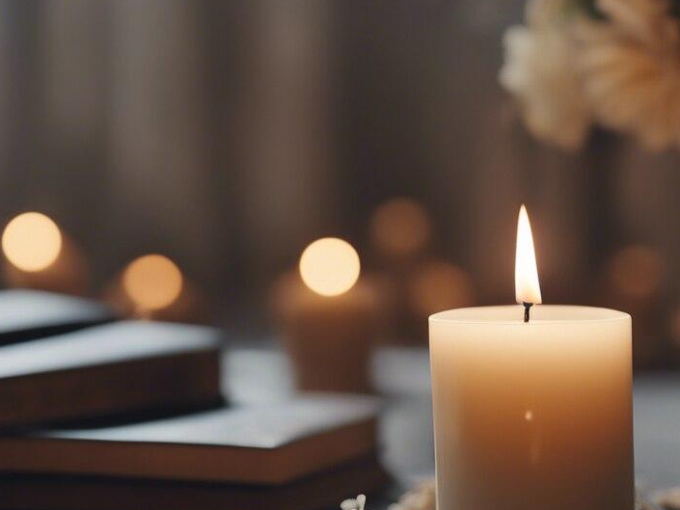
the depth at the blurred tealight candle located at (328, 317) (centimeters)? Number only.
93.9

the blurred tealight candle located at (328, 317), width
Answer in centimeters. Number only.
5.0

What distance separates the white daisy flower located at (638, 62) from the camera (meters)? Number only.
0.697

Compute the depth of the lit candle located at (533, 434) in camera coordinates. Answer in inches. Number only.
22.1

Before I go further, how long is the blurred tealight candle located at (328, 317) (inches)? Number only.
2.9

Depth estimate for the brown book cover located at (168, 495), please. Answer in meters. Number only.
0.648

